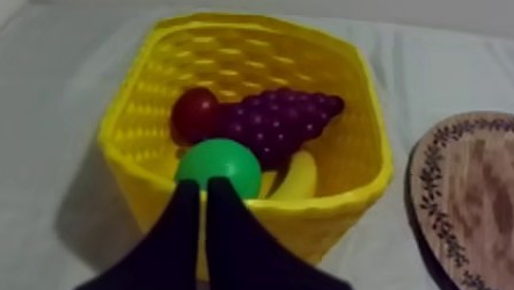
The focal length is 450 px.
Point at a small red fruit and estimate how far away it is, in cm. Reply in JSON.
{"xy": [195, 114], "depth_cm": 39.7}
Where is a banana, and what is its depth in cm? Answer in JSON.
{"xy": [300, 181], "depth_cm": 34.8}
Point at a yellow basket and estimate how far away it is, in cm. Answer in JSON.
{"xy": [151, 66], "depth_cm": 37.1}
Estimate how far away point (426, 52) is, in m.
0.569
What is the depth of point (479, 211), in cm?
33.1
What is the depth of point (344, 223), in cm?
23.5
